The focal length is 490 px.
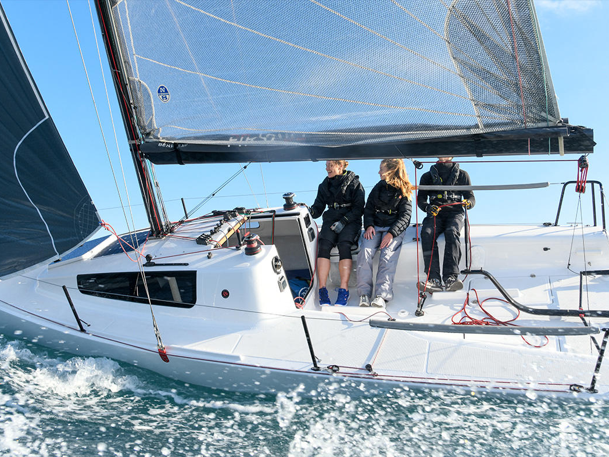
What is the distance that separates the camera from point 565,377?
3097 mm

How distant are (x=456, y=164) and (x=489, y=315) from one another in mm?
1571

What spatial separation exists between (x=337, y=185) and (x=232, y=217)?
1.18 meters

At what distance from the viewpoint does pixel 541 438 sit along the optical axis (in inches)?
111

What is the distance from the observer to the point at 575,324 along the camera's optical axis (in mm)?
4002

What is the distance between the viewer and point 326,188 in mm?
5340

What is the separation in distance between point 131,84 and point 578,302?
4.49m

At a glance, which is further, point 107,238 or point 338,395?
point 107,238

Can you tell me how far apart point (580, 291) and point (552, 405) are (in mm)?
1637

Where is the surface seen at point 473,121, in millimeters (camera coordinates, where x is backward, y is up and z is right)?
(-3678, 813, 1286)

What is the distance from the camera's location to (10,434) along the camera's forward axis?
3073mm

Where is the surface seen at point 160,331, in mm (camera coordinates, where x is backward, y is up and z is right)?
(-4015, -843, -1174)

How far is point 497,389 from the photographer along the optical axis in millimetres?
3076

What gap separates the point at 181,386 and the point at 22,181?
90.0 inches

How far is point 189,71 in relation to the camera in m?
4.24

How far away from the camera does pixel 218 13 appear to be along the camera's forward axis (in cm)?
389

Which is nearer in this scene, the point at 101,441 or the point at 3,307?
the point at 101,441

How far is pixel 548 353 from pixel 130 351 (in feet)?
10.2

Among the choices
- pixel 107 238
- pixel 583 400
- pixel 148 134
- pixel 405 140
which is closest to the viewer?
pixel 583 400

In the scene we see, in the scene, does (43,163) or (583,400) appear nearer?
(583,400)

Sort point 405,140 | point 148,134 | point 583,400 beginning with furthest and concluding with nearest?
point 148,134 > point 405,140 > point 583,400

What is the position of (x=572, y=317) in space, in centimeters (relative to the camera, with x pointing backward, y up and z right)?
(-412, -76, 229)

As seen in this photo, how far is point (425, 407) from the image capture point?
10.3 ft
